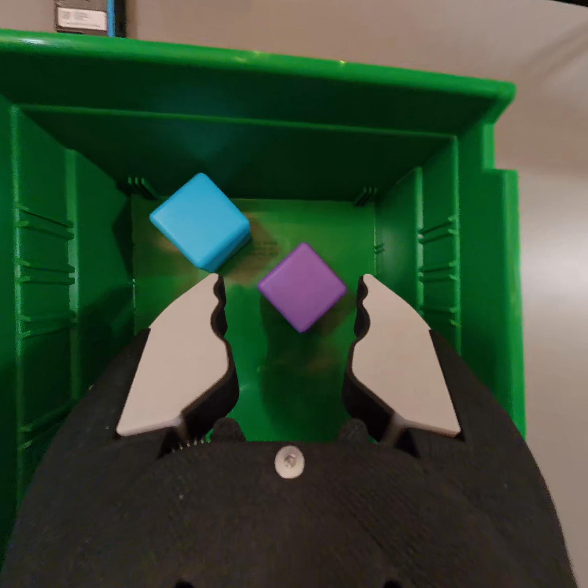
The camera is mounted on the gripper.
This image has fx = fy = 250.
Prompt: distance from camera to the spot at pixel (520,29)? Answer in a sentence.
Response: The distance between the lens and the spot at pixel (520,29) is 216 mm.

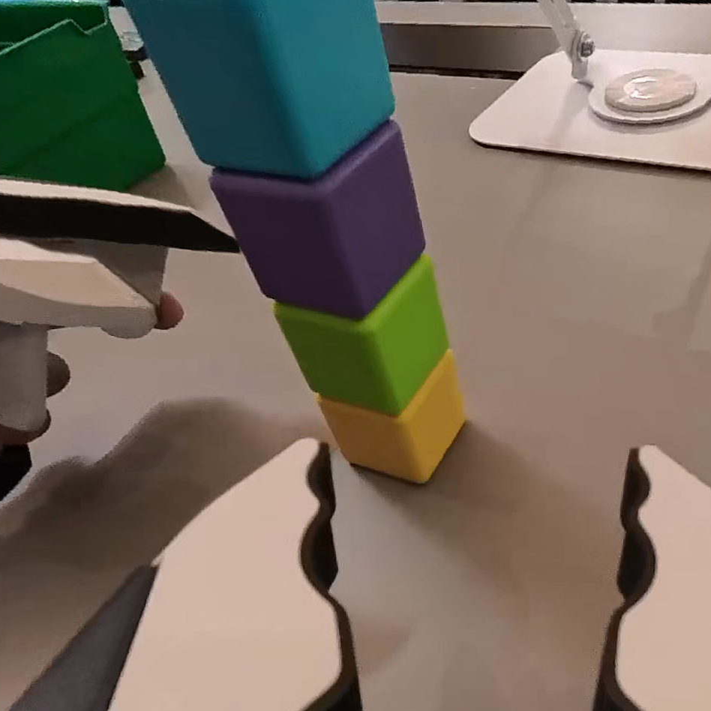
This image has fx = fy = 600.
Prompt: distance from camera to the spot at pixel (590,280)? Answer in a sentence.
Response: The distance between the lens and the spot at pixel (590,280) is 316 mm.

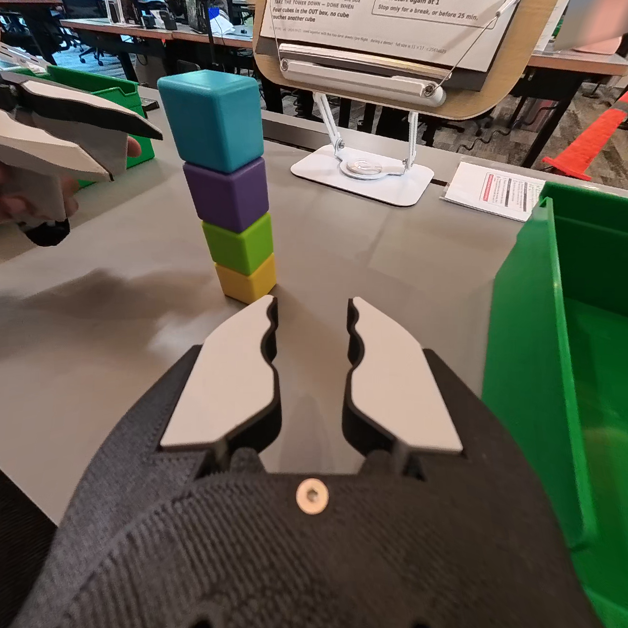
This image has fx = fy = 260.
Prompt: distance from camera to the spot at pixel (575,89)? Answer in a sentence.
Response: The distance between the lens and the spot at pixel (575,89) is 1166 mm.

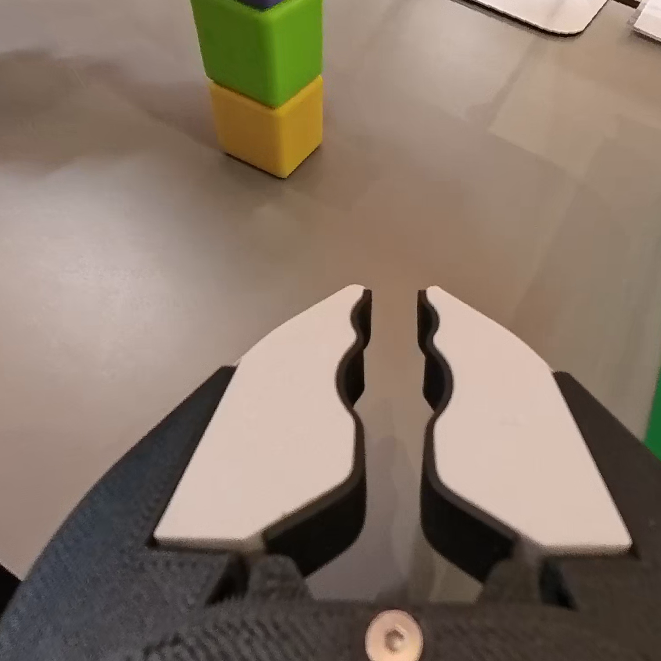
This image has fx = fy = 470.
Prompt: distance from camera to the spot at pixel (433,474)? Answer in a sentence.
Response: The distance between the lens and the spot at pixel (433,474) is 73 mm.

